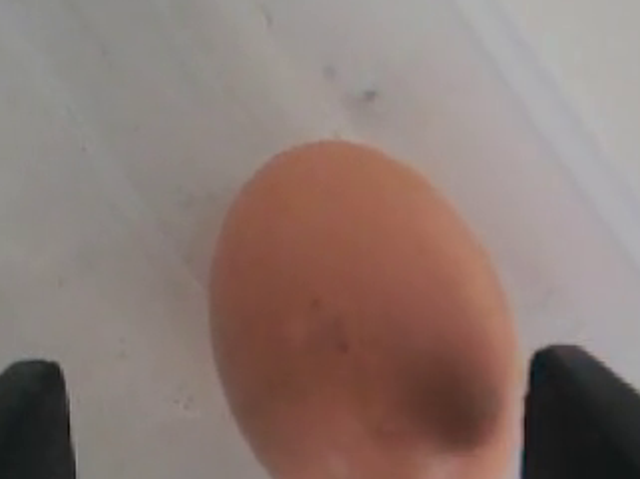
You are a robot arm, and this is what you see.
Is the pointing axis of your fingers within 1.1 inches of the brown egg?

Yes.

